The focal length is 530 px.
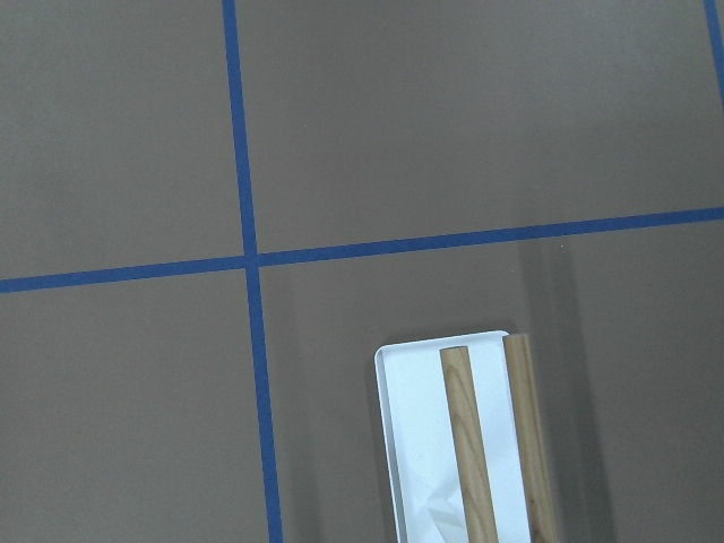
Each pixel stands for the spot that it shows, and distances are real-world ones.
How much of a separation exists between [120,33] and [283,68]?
0.132m

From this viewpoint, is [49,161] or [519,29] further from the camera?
[519,29]

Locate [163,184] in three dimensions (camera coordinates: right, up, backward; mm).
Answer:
(-154, 69, -407)

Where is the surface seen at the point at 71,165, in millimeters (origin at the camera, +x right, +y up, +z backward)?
(-224, 84, -405)

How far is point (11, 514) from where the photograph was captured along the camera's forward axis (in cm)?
37.8

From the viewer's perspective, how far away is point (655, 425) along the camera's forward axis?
404mm

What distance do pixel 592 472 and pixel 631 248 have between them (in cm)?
17.6

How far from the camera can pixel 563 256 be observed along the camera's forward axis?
1.360ft

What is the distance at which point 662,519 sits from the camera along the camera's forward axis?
39.7 cm

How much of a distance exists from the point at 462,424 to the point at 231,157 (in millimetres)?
269

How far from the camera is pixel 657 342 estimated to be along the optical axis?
0.410 meters

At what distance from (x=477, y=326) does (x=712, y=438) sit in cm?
20.1

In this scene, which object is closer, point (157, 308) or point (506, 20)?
point (157, 308)

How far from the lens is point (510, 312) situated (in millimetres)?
408

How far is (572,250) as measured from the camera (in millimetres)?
415

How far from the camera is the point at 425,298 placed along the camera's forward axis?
1.334ft

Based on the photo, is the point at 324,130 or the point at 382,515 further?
the point at 324,130

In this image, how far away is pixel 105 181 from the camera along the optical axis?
15.95 inches

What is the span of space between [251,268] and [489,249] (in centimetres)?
18.5

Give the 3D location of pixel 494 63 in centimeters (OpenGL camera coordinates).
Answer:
(10.8, 17.1, -42.8)

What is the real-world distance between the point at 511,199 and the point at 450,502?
0.236 m
